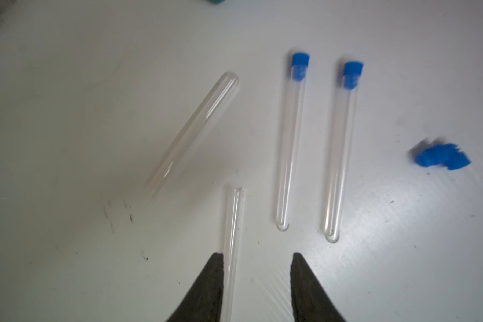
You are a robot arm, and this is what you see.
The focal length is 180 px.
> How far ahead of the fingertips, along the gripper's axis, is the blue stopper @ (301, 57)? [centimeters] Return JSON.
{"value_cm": 13.4}
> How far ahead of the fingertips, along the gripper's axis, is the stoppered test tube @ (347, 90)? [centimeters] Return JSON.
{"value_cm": 12.7}
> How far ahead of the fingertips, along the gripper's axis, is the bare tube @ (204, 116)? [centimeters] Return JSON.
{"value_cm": 12.5}
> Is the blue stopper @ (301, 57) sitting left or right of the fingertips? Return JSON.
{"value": "right"}
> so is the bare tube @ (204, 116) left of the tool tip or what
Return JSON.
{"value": true}
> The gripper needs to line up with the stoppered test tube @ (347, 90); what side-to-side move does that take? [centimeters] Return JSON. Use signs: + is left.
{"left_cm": -9.0}
